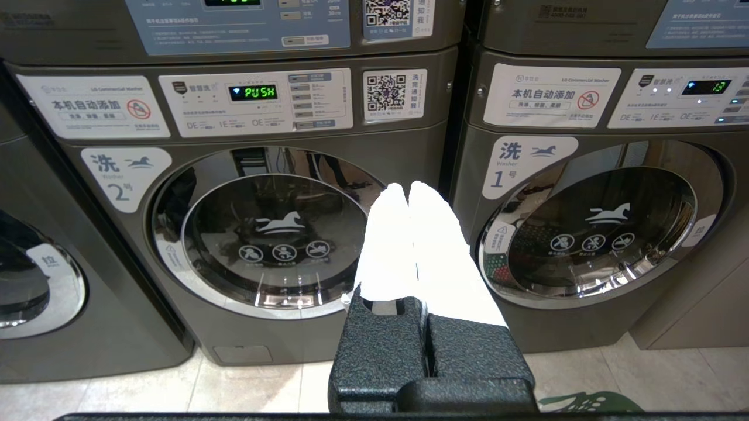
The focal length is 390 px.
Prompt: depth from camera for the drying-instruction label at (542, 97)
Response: 0.613 m

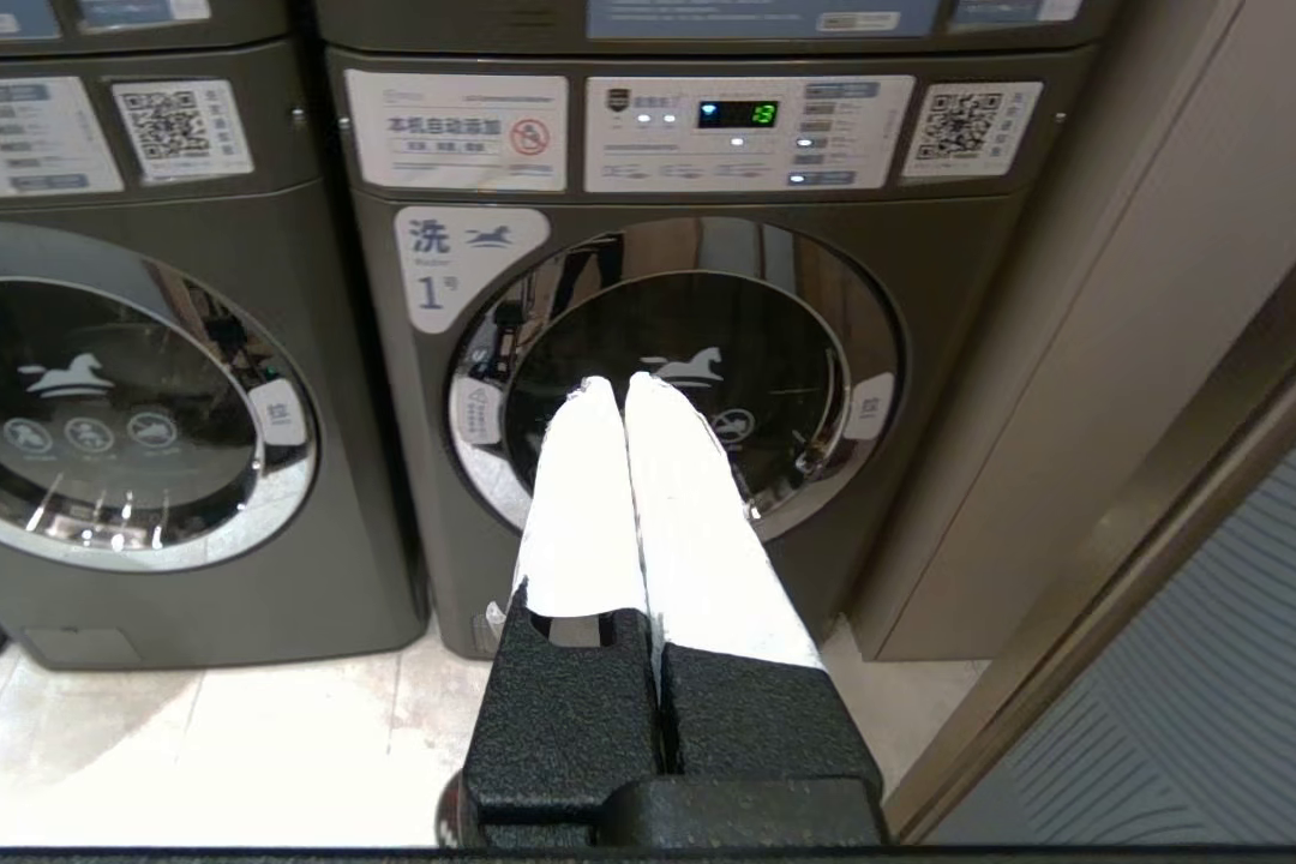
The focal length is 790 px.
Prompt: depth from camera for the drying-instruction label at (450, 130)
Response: 0.693 m

